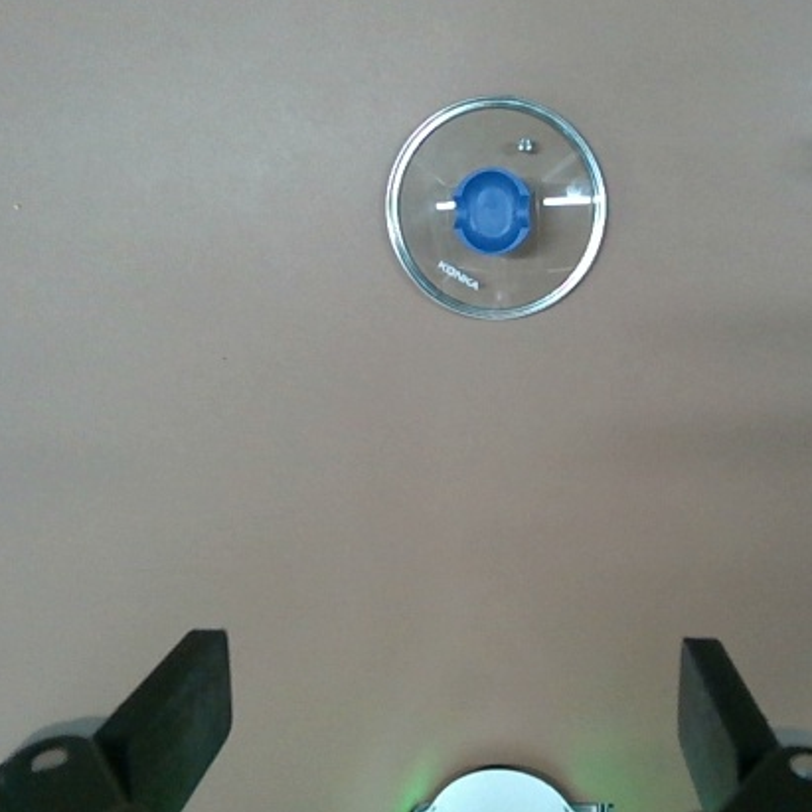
Q: fingertip offset to the blue knob located at (490, 200) in gripper frame? [cm]

Right: 0.0cm, up: 16.5cm and forward: 40.2cm.

